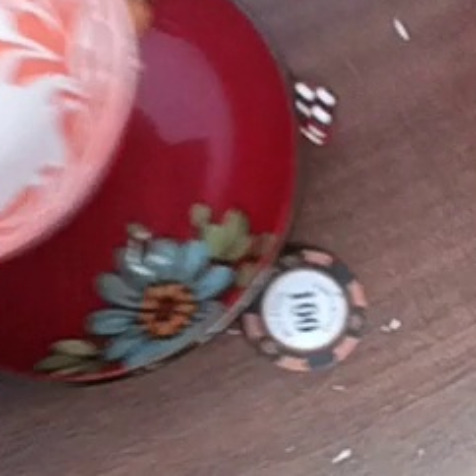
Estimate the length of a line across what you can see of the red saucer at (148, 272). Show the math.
Physical size ~ 13.9 cm
Edge pixels: (15, 371), (261, 36)
Size in pixels = sqrt((261 - 15)**2 + (371 - 36)**2) = 416 px
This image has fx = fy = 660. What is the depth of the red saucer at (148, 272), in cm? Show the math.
Distance = focal length * physical size / size in pixels = 660 * 13.9 / 416 = 22.1 cm
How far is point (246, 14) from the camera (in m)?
0.25
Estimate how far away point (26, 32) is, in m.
0.22
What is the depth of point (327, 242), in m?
0.23
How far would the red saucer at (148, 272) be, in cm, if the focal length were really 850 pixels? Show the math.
Distance = focal length * physical size / size in pixels = 850 * 13.9 / 416 = 28.4 cm
